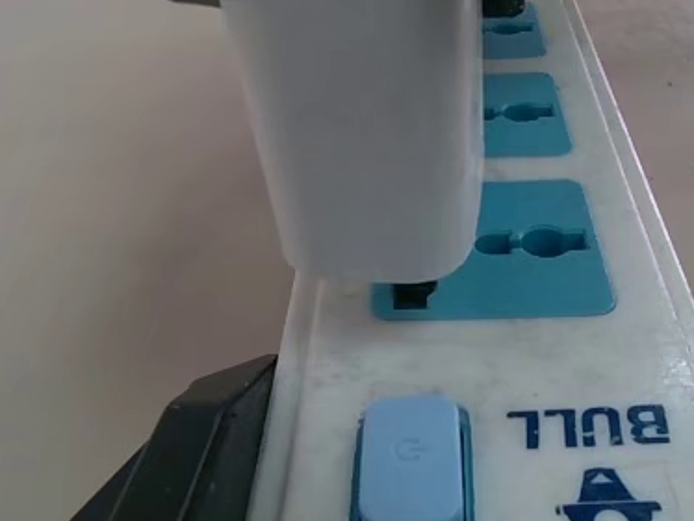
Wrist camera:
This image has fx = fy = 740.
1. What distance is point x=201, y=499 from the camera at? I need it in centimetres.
7
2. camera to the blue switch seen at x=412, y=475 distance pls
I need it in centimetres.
7
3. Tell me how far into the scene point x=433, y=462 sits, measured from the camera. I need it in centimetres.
7
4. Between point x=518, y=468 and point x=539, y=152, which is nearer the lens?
point x=518, y=468
